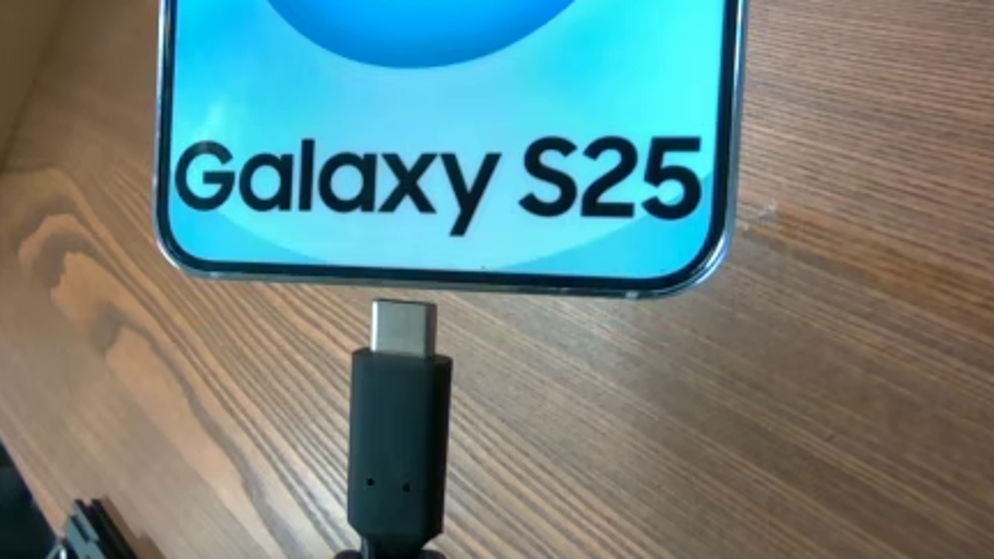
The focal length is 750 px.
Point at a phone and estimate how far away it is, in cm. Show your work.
Location: (454, 63)
Edges: (158, 79), (740, 100)
Apparent size = √((740 − 158)² + (100 − 79)²) = 582 px
Real size ≈ 6.8 cm
Distance from the camera = focal length × real size ÷ apparent size = 750 × 6.8 ÷ 582 = 8.8 cm
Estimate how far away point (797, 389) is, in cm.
27.2
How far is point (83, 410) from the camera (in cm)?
58.9
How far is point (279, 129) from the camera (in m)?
0.09
